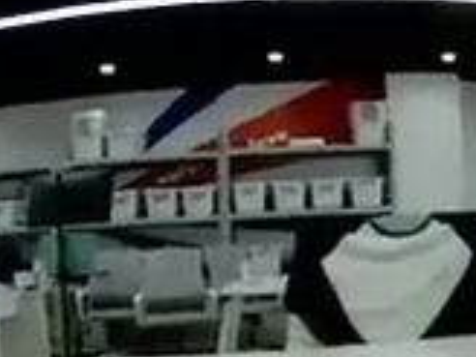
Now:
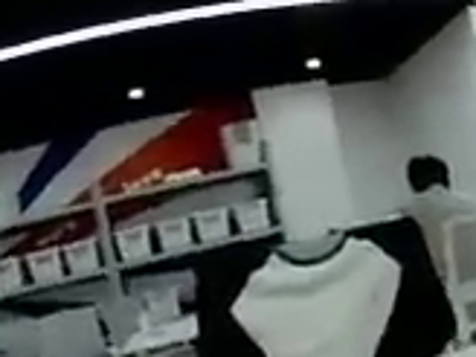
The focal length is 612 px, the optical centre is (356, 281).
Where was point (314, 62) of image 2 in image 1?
[450, 56]
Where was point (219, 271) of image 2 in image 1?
[317, 232]
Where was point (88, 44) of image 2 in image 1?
[235, 5]
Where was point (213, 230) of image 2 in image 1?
[326, 199]
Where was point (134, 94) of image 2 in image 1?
[273, 58]
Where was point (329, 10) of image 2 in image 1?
[469, 10]
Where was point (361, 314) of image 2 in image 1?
[428, 286]
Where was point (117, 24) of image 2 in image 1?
out of view
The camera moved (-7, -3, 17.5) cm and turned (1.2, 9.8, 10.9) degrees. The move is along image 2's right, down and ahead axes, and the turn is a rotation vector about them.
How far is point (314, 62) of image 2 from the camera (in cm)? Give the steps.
Same point in image 1: (450, 56)
Lens distortion: too large to triangulate
Estimated depth ≈ 512.2 cm
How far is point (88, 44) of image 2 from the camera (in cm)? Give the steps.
Same point in image 1: (235, 5)
Lens distortion: too large to triangulate
Estimated depth ≈ 394.3 cm
